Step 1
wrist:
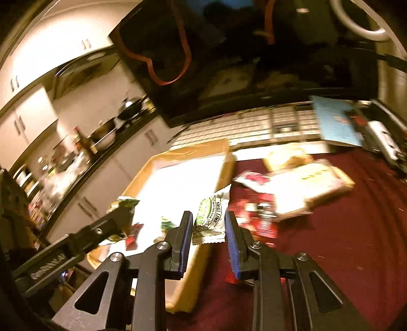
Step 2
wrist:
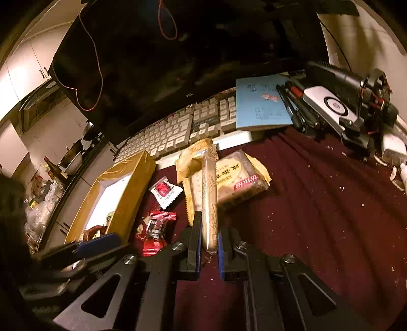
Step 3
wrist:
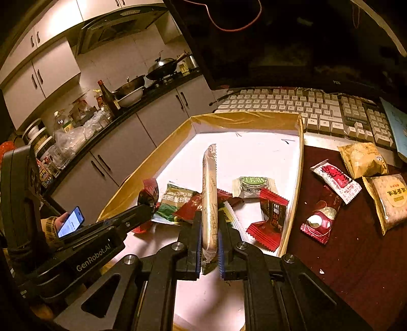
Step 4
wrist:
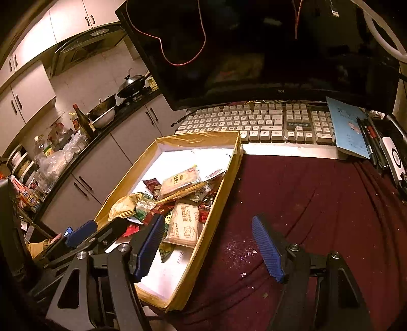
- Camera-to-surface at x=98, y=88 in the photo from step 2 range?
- Roughly 30.6 centimeters.
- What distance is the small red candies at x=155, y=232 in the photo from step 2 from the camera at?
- Roughly 17.4 centimeters.
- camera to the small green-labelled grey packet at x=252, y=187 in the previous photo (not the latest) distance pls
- Roughly 17.0 centimeters.
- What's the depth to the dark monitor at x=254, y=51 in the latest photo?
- Roughly 26.1 centimeters.
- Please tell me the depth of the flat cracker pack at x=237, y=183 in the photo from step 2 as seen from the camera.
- Roughly 16.2 centimeters.
